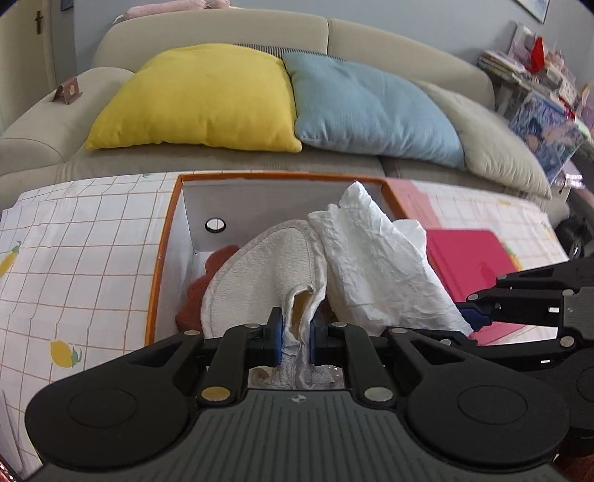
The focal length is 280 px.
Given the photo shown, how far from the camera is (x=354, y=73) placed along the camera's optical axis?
1.902 ft

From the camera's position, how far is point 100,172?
433 millimetres

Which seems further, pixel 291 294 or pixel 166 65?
pixel 166 65

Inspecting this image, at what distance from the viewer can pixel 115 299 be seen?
0.872 ft

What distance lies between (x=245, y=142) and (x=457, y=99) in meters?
0.710

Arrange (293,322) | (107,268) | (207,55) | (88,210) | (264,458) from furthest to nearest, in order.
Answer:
(207,55) > (88,210) > (107,268) > (293,322) > (264,458)

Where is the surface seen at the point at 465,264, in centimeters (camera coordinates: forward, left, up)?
(21.7, -15.0, -1.4)

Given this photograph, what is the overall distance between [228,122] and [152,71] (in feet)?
0.906

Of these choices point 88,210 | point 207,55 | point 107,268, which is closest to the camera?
point 107,268

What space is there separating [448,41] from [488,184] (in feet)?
3.533

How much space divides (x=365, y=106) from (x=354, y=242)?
0.454m

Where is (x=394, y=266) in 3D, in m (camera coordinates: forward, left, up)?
(0.139, -0.050, -0.010)

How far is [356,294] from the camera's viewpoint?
5.75 inches

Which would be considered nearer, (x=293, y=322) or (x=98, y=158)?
(x=293, y=322)

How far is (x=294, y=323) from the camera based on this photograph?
0.141m

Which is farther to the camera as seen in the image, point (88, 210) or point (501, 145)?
point (501, 145)

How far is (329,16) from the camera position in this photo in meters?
0.931

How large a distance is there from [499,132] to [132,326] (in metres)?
0.949

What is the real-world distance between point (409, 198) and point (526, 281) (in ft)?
1.220

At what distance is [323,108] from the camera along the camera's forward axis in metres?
0.470

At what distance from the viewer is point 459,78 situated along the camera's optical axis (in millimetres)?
1027

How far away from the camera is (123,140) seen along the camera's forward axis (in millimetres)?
426

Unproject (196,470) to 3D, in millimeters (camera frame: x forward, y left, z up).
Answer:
(36, 19, -41)
